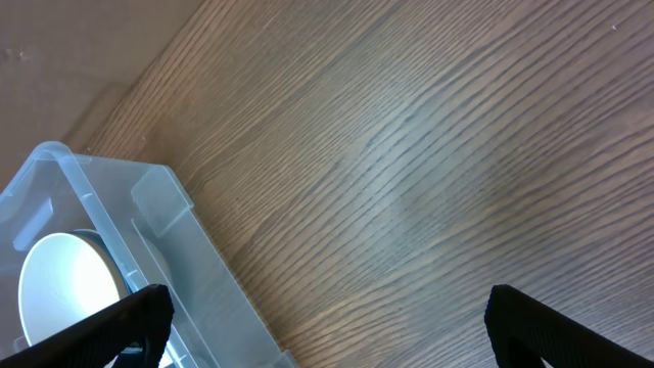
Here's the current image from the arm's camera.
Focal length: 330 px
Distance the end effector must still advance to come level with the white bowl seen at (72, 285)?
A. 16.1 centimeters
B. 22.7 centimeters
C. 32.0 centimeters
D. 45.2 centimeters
B
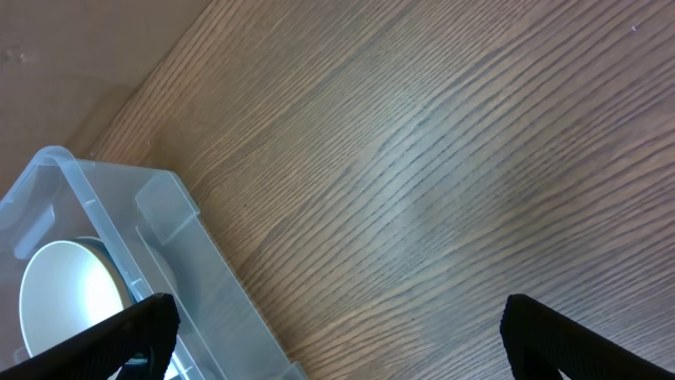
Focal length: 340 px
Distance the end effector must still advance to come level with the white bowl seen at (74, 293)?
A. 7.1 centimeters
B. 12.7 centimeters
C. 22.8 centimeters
C
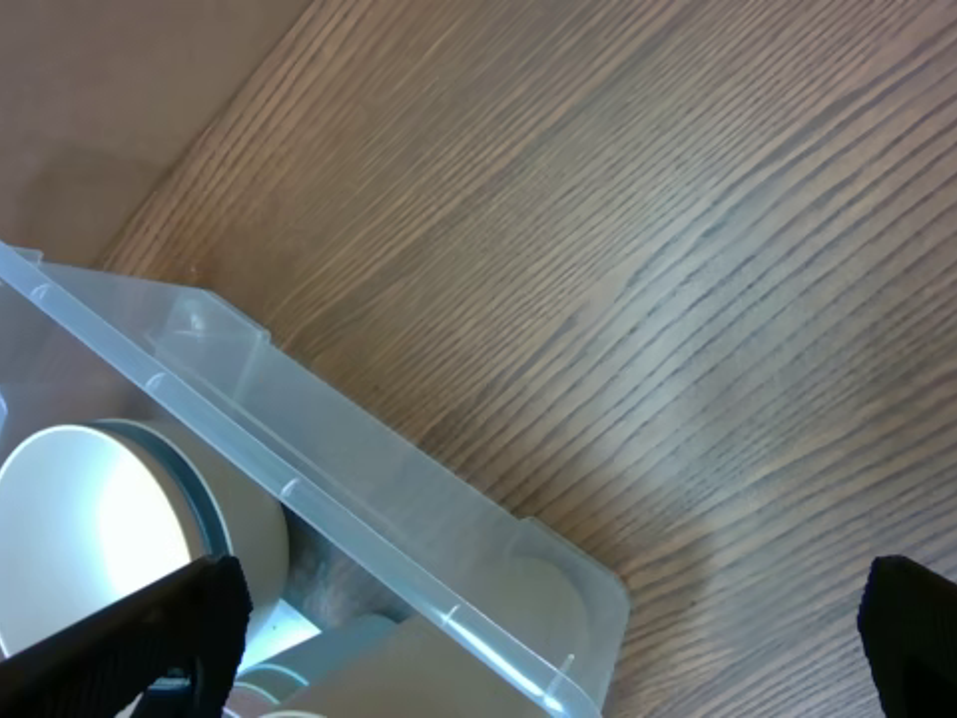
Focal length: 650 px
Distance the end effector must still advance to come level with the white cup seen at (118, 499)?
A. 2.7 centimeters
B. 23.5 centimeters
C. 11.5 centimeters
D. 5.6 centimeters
B
